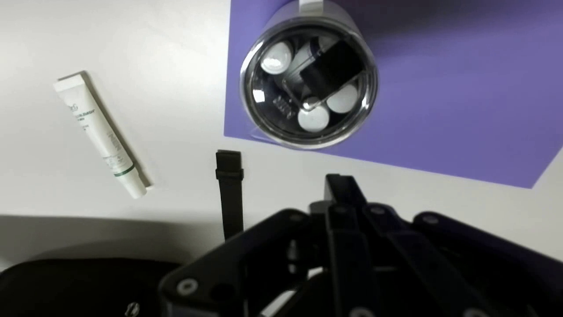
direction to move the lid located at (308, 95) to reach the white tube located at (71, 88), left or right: left
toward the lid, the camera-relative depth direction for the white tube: closer
